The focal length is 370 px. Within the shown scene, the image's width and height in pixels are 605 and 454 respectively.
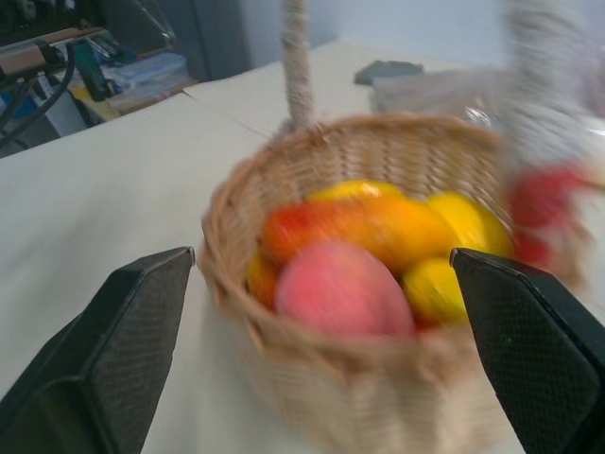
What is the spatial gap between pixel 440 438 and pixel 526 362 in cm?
11.1

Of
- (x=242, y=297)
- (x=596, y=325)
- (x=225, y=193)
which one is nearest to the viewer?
(x=596, y=325)

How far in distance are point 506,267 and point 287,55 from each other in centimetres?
19.5

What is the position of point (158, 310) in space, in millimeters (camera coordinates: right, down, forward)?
(-29, 18, 78)

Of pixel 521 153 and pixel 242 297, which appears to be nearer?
pixel 521 153

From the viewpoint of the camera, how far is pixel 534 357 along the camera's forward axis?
67 mm

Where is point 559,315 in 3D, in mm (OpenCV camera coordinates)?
(45, 15, 63)

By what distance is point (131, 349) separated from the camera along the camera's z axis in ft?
0.214

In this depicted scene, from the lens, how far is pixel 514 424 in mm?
74

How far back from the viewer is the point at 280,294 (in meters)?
0.168

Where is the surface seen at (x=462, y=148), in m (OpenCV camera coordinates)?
(0.120, -0.056, 0.268)

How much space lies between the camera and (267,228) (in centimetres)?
22.3

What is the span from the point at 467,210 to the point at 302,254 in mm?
126

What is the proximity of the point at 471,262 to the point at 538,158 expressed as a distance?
4.8 centimetres

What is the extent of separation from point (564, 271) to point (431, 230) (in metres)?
0.093

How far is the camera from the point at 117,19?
15.7 cm

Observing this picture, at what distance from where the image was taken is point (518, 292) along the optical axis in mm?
71

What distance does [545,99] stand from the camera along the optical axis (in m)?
0.109

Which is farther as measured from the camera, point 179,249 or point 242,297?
point 242,297

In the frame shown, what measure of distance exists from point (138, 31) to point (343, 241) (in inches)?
5.49

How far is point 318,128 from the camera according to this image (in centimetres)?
26.5

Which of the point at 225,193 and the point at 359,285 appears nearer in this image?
the point at 359,285

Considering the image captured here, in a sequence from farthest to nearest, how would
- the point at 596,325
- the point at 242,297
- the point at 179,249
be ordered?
1. the point at 242,297
2. the point at 179,249
3. the point at 596,325
